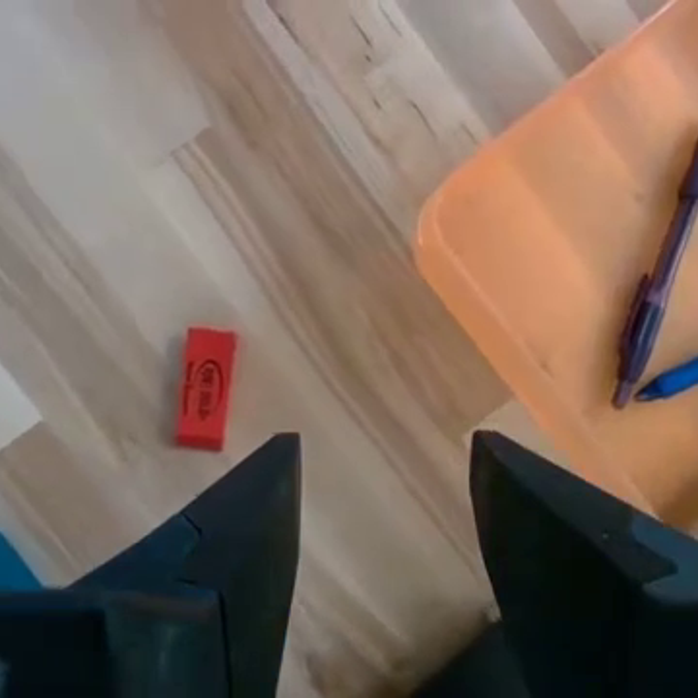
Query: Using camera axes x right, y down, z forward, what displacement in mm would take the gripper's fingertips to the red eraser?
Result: [-61, -3, 145]
